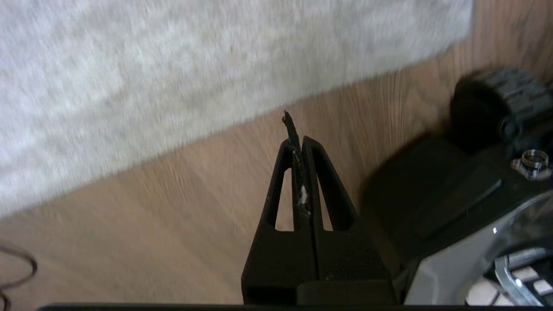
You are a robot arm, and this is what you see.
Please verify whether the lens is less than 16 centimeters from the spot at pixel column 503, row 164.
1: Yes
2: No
2
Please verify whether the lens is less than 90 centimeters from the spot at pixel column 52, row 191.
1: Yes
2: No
1
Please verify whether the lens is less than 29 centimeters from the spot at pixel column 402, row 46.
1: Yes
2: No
2
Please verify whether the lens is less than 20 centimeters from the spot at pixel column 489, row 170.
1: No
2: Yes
1
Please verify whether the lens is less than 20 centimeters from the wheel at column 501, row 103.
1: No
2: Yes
1
